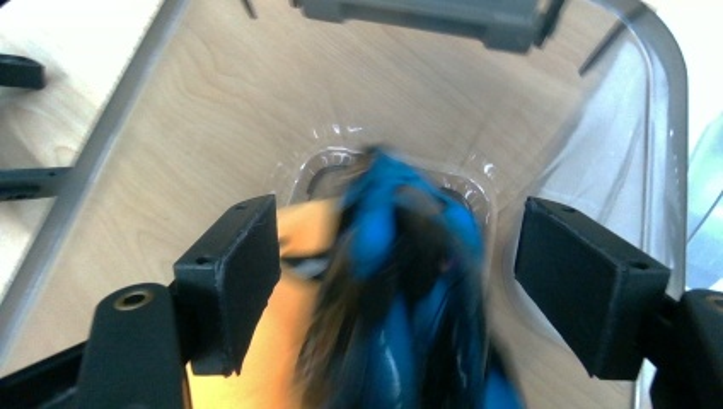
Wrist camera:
(1) Check: the surface at (428,40) nearer than 20 inches to camera? Yes or no?
Solution: yes
(2) Work out how far the surface at (121,137) is from the surface at (135,152). [inches]
Solution: 0.7 inches
(3) how far is it the surface at (459,41) to the surface at (536,51)
[inches]
Solution: 2.1 inches
(4) In terms of distance to the camera, which is greater: the surface at (459,41) or the surface at (619,312)?
Solution: the surface at (459,41)
(5) Checking: how far is the surface at (135,152) from my camera right now, in inches?
Solution: 10.2 inches
(6) How much distance separates the camera from the surface at (536,51), in inches?
Solution: 10.0 inches
